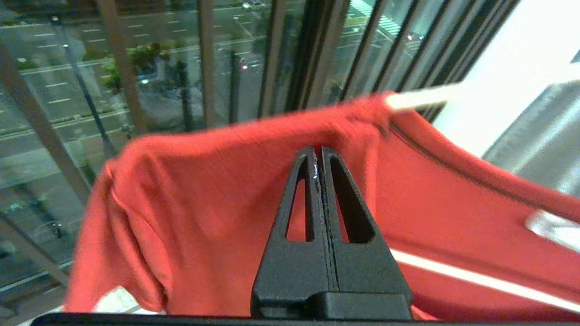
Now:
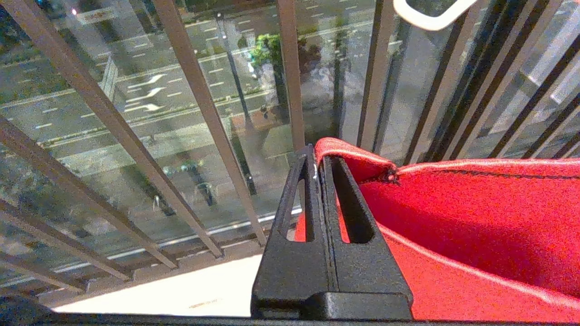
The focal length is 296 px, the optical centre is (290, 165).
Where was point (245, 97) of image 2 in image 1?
[96, 117]
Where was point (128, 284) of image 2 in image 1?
out of view
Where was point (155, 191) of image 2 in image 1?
out of view
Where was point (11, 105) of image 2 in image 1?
out of view
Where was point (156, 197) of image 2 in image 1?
out of view
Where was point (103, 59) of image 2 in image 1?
out of view
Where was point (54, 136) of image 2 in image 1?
out of view
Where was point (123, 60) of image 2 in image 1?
out of view
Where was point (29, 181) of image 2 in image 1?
out of view
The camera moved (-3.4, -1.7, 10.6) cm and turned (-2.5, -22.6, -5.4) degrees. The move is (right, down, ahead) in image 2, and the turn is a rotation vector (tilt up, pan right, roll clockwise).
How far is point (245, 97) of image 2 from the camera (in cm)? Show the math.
In image 1: (96, 117)
Lens distortion: small
Corrected for the turn = (96, 117) rotated by (2.5, 22.6, 5.4) degrees = (238, 101)
Shift in x = 238 − 245 = -7 px, too small to triangulate
Depth by eye ≈ 50.0 cm
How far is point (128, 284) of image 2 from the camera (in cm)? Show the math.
In image 1: out of view, so can't triangulate
Depth by eye ≈ 80.0 cm
